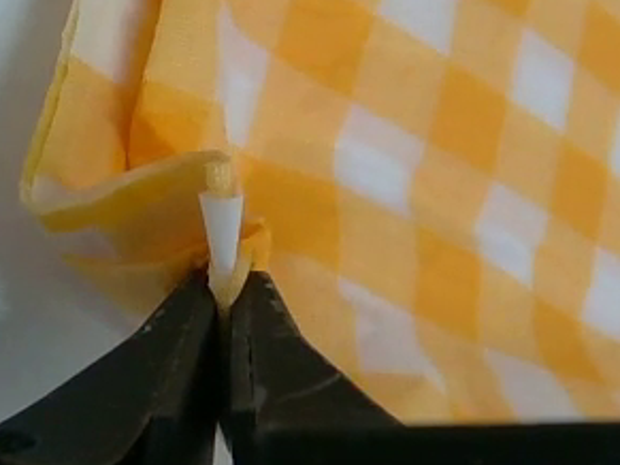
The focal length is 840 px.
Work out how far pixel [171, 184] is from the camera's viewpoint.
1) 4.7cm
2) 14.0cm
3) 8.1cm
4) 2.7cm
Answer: 2
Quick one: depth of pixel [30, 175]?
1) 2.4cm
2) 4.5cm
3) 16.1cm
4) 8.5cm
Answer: 3
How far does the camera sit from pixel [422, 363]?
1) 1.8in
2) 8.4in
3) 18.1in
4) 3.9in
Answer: 2
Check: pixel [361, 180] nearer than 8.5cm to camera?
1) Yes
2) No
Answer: 2
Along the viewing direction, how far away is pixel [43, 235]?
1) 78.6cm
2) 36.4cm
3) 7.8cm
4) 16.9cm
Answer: 4
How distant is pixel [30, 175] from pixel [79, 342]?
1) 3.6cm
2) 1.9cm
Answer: 1
